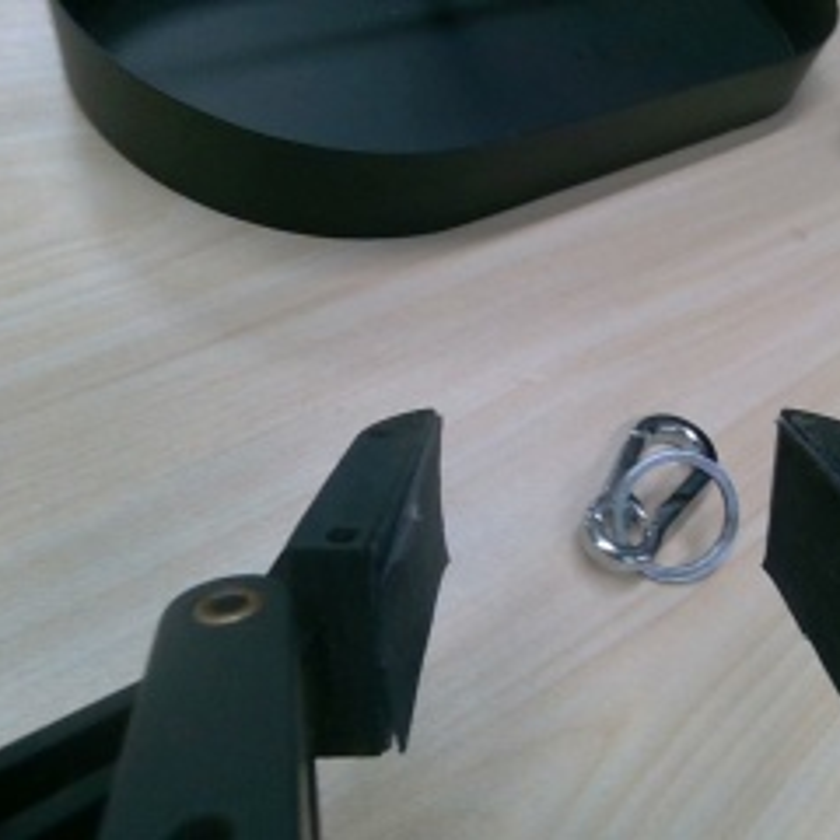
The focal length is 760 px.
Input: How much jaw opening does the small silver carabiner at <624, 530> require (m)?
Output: about 0.033 m
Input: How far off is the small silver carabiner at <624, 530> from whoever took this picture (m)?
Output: about 0.175 m
